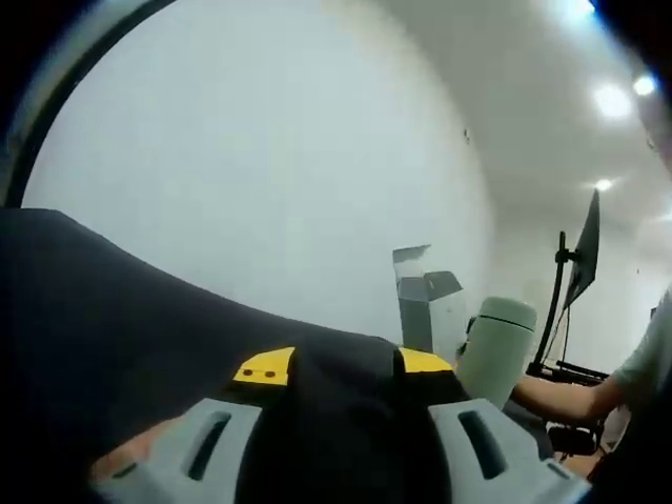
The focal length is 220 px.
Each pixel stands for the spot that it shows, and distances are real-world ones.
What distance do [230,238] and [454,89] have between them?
178.8cm

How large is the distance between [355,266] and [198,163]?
563 millimetres

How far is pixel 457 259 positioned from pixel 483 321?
140.0 cm

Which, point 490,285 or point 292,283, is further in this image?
point 490,285

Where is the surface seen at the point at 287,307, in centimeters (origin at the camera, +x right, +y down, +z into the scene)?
(-13.3, 15.3, 58.9)

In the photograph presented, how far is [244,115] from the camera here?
1.401 feet

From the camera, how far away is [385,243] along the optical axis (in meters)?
0.825

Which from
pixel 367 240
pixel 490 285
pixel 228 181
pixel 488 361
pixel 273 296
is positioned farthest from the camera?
pixel 490 285

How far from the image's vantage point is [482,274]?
6.173ft

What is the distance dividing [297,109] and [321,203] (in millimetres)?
279

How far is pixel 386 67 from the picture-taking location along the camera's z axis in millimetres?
710

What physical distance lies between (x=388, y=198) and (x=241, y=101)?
60.3cm

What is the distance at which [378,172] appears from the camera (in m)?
0.751

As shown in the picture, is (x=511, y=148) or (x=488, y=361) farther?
(x=511, y=148)

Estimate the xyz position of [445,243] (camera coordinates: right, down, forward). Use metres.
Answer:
(0.640, -0.049, 1.191)

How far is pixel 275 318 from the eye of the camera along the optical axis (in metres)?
0.509

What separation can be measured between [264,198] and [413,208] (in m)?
0.667

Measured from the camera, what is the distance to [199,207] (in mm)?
409

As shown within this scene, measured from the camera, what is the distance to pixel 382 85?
70.7 cm

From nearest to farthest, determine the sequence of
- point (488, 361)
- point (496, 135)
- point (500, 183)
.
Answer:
point (488, 361), point (496, 135), point (500, 183)

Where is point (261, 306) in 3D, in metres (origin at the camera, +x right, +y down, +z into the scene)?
(-0.192, 0.140, 0.536)

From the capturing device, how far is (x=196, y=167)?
38.7cm

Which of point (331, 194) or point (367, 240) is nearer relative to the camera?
point (331, 194)
